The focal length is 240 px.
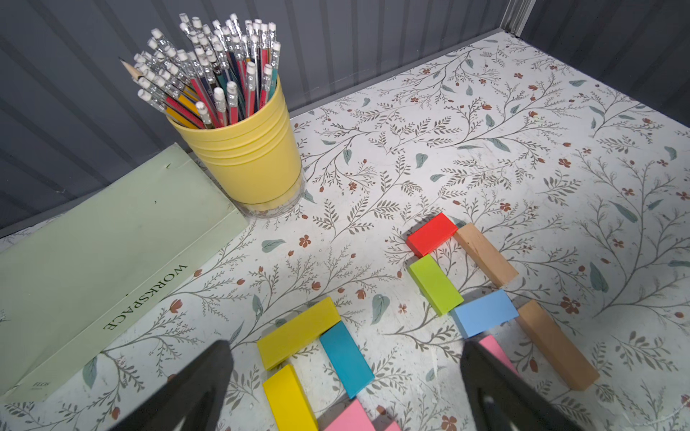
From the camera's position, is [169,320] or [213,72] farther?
[169,320]

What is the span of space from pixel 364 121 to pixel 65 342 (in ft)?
1.536

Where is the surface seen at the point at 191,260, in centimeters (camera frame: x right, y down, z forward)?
(-19.4, 5.5, 30.5)

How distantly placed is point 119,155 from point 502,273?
0.604 metres

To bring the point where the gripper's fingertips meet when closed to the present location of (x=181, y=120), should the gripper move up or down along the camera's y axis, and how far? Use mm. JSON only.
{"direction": "up", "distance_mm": 132}

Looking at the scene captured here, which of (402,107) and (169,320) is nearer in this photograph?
(169,320)

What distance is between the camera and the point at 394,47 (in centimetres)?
51.3

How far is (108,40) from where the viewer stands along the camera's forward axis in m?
0.315

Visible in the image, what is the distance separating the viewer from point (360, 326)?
27.2 cm

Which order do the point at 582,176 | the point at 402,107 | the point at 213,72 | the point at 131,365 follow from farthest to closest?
the point at 402,107 → the point at 582,176 → the point at 131,365 → the point at 213,72

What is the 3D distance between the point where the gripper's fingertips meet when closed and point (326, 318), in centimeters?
18.0

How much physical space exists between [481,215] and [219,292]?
0.356 meters

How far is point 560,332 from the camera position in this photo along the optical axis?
244 millimetres

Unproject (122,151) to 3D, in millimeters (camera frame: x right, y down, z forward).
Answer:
(-381, -100, 413)

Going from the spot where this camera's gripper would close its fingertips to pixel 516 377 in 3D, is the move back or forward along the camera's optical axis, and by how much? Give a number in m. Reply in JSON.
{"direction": "back", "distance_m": 0.023}

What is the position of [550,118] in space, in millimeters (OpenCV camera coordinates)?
(350, -152, 410)

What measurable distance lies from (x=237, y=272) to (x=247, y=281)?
2.0 centimetres

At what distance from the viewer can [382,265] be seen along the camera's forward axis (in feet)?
1.001

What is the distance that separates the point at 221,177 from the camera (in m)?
0.273

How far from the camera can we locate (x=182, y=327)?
0.284 m

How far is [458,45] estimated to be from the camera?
0.542 metres

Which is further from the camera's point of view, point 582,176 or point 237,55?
point 582,176

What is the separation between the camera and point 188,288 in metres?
0.308

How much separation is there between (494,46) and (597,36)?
184 mm

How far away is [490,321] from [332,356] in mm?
167

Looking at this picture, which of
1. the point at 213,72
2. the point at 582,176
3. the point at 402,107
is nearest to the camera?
the point at 213,72

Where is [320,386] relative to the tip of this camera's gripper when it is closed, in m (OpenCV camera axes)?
(-0.024, 0.114, 0.152)
